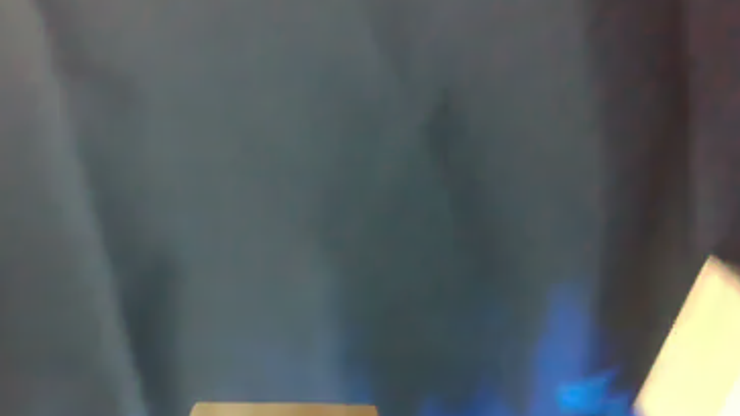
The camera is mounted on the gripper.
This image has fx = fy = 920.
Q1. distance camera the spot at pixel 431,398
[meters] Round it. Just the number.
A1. 0.34

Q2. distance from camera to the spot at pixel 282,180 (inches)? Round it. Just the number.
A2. 13

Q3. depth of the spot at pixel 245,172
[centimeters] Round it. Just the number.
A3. 32

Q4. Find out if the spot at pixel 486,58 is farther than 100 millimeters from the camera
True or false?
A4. true

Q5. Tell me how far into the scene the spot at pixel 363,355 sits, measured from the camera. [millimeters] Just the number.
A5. 340

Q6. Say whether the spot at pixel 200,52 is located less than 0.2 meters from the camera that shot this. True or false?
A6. false

